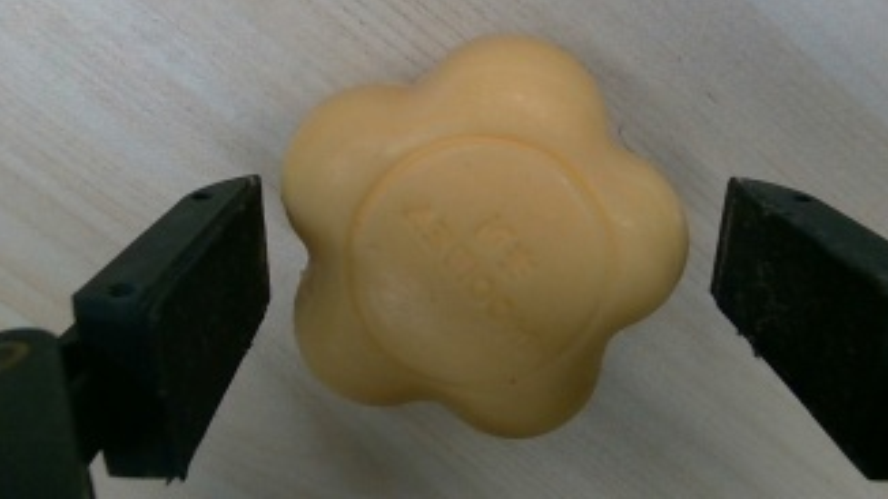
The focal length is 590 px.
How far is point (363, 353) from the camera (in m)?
0.091
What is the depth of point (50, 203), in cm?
12.0
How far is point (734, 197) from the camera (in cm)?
9.0
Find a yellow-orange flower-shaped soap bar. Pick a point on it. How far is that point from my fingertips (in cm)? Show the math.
Where the fingertips would meet: pixel (486, 217), depth ~ 11.2 cm
Yellow-orange flower-shaped soap bar: pixel (483, 235), depth ~ 8.5 cm
Forward = object depth - fingertip depth = 8.5 - 11.2 = -2.7 cm
Right of the fingertips ~ -0.3 cm
Down from the fingertips ~ 0.1 cm
Distance = sqrt(forward**2 + right**2 + down**2) = sqrt((-2.7)**2 + (-0.3)**2 + 0.1**2) = 2.7 cm
